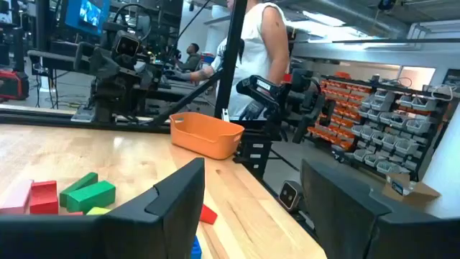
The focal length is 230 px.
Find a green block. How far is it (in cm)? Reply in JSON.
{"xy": [95, 195], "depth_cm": 35.1}
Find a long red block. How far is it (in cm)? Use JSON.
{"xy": [44, 194], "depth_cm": 33.3}
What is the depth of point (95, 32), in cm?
127.0
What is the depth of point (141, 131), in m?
0.733
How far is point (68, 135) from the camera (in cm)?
59.8
